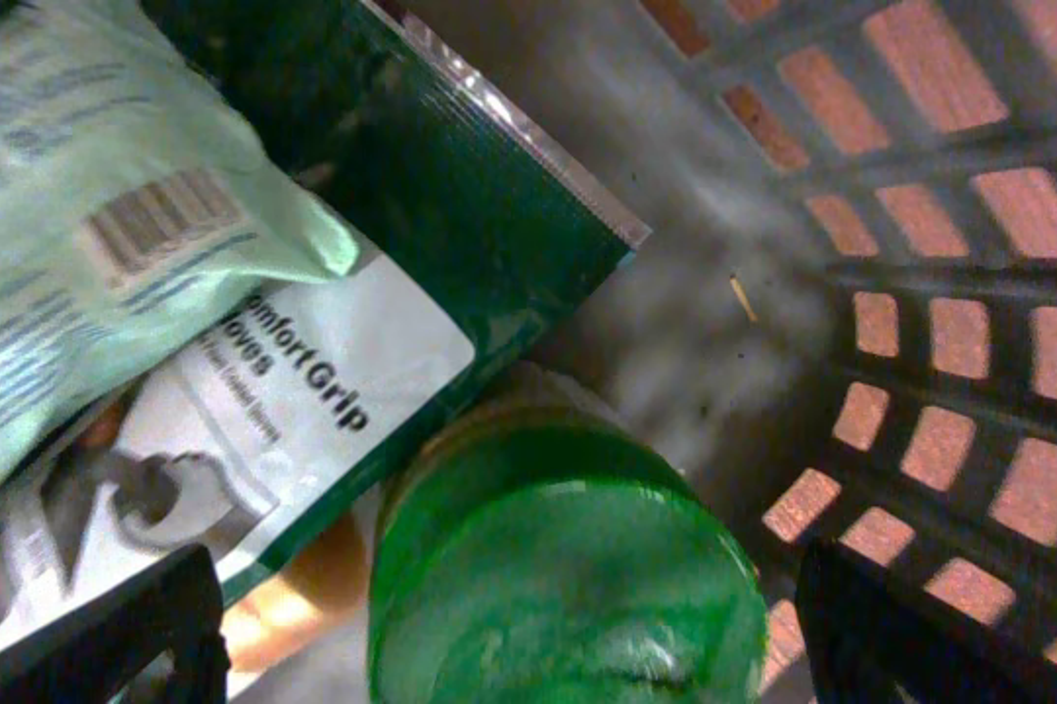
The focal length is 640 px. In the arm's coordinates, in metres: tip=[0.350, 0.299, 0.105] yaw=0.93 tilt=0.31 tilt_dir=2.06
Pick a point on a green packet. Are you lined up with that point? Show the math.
Green packet: pixel (290, 409)
Going straight down, the gripper lands at: (506, 576)
Gap right in the picture ≈ -0.040 m
Gap up in the picture ≈ 0.015 m
Picture right, in the arm's axes = (cos(yaw), sin(yaw)) = (cos(0.93), sin(0.93)) = (0.598, 0.802)
Picture up, in the arm's axes = (-sin(yaw), cos(yaw)) = (-0.802, 0.598)
Move = gap right × picture right + gap up × picture up = -0.040 × (0.598, 0.802) + 0.015 × (-0.802, 0.598) = (-0.036, -0.023) m
Target = tip + move = (0.350, 0.299) + (-0.036, -0.023) = (0.314, 0.276) m
Length of the move = √((-0.036)² + (-0.023)²) = 0.043 m
Lined up (within 0.02 m)? 0.043 ≥ 0.02, so no
